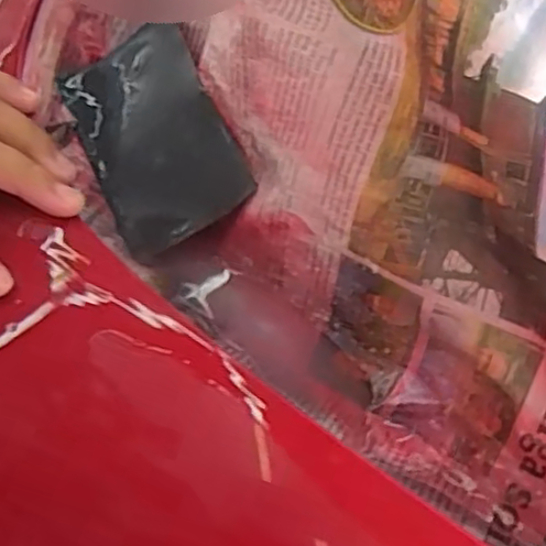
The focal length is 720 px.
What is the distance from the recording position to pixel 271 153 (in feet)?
1.031

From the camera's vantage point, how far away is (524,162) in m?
0.252

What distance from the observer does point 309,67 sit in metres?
0.293

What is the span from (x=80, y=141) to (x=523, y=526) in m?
0.275

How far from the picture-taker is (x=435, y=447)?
0.300 m

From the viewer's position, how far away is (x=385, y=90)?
0.292 meters

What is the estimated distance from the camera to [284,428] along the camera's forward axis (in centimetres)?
28.4

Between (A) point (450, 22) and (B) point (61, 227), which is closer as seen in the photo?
(A) point (450, 22)

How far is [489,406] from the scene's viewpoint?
0.965 feet

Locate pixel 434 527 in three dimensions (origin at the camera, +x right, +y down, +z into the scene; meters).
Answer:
(0.060, 0.095, 0.266)

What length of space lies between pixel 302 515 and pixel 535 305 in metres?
0.118

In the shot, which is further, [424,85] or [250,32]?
[250,32]

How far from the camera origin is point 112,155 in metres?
0.366

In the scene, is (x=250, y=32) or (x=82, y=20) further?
(x=82, y=20)

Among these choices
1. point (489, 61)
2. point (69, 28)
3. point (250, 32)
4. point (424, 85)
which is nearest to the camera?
point (489, 61)

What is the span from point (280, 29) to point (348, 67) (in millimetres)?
33

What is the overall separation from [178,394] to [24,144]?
0.139 metres

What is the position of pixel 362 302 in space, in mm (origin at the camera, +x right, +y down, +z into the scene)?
(39, 13, 314)

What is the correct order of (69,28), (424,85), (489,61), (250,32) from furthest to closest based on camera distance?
(69,28)
(250,32)
(424,85)
(489,61)

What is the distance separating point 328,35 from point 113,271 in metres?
0.137

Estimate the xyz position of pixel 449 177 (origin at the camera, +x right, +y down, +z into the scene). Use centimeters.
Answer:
(7.0, -3.8, 28.4)

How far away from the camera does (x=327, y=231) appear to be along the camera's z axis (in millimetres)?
307

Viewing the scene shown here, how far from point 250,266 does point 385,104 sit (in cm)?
10.0
